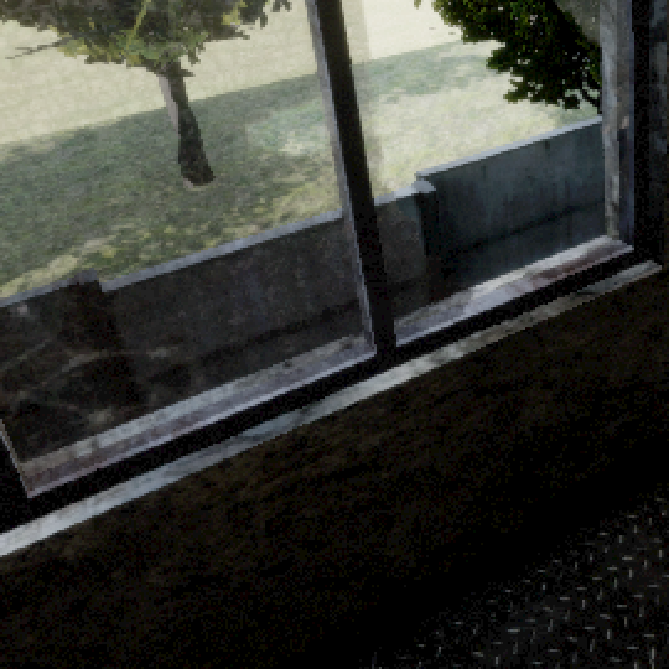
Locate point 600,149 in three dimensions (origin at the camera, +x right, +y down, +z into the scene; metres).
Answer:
(2.88, -1.99, 8.09)

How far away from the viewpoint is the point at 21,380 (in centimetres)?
702

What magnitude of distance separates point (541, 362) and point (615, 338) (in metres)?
0.29

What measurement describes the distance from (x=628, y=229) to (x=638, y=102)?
44 centimetres

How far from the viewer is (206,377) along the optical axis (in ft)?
24.4

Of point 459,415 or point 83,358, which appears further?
point 83,358

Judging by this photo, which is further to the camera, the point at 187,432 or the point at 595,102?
the point at 595,102

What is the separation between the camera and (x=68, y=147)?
876 inches

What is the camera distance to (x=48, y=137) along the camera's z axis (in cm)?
2329

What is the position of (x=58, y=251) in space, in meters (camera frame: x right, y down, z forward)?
(-5.19, -1.75, 16.67)

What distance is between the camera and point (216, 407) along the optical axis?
218 centimetres

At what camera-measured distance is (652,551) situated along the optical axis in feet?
8.83

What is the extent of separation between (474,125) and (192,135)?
6.67 metres

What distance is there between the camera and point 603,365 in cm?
251

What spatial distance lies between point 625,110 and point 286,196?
15.2m

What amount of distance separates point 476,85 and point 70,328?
17.5 metres

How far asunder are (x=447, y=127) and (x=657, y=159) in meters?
17.6

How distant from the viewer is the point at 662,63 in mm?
2064

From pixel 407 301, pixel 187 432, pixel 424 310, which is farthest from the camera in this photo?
pixel 407 301

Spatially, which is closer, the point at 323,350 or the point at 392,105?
the point at 323,350

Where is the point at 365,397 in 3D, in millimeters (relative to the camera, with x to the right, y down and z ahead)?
(95, 157, 2195)

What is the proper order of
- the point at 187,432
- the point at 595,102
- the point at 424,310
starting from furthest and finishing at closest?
1. the point at 595,102
2. the point at 424,310
3. the point at 187,432

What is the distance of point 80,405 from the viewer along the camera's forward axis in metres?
7.31
